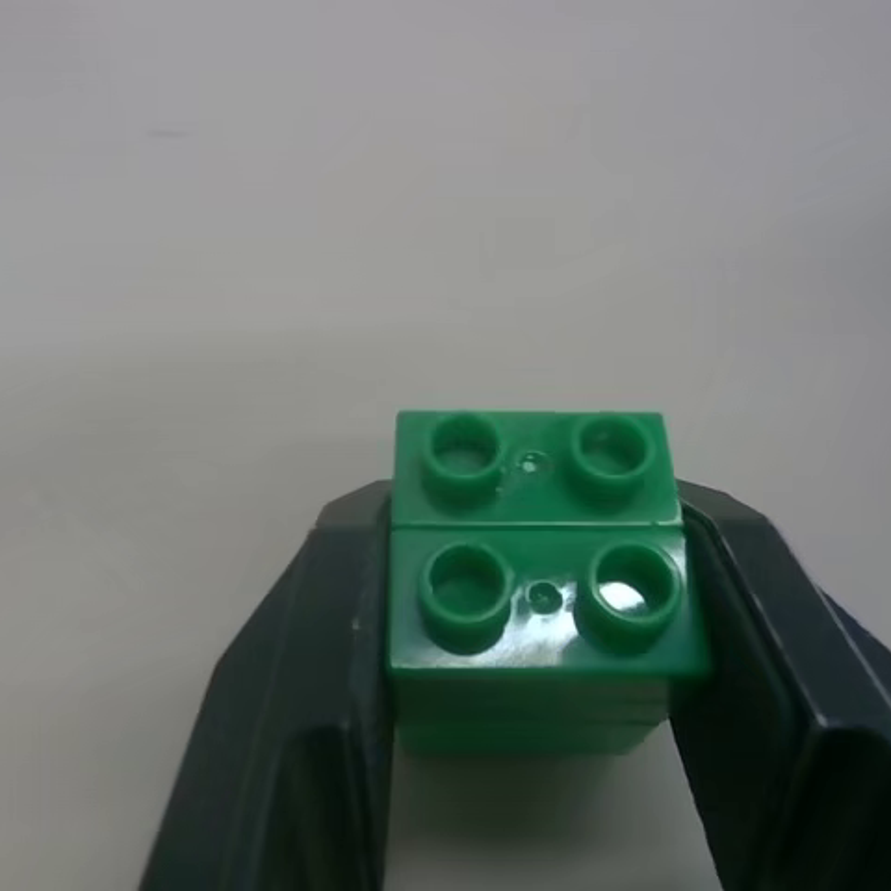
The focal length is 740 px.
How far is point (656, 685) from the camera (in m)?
0.072
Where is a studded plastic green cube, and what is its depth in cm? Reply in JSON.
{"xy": [544, 632], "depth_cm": 7.2}
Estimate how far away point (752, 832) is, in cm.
6.5
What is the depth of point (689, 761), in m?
0.078
